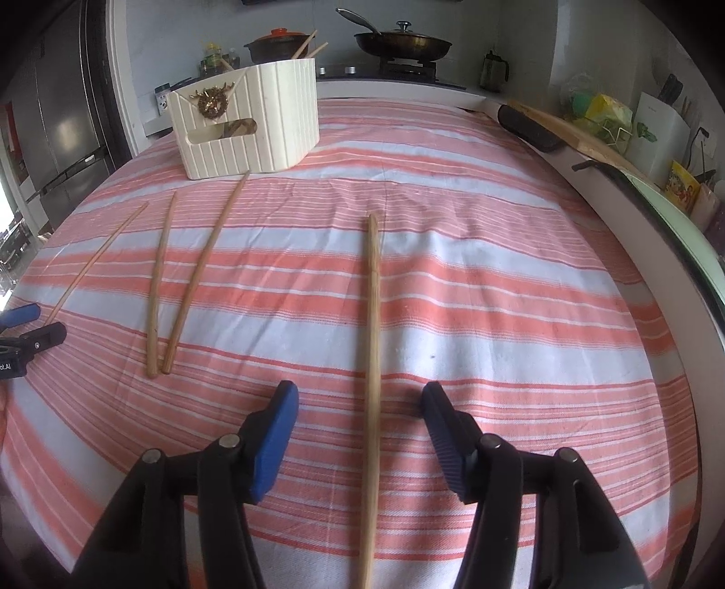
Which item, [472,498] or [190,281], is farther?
[190,281]

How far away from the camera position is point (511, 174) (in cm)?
27.9

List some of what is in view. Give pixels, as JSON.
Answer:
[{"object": "pot", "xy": [276, 43]}]

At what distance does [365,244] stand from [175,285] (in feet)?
0.455

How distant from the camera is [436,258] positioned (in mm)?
177

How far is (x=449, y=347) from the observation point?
13.7cm

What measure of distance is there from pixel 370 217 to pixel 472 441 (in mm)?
178

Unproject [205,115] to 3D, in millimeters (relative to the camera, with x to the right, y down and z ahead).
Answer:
(-163, -211, 208)

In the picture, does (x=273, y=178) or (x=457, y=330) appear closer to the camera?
(x=457, y=330)

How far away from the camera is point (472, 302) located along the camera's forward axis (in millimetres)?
155

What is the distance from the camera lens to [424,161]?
0.277 metres

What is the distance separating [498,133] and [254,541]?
64.2cm

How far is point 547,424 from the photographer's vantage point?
0.109m

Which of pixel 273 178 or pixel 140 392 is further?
pixel 273 178

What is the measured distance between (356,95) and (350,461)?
753mm

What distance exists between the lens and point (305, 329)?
0.145 meters

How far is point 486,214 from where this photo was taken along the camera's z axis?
213 millimetres

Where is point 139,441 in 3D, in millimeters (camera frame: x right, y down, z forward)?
(-114, 67, 100)
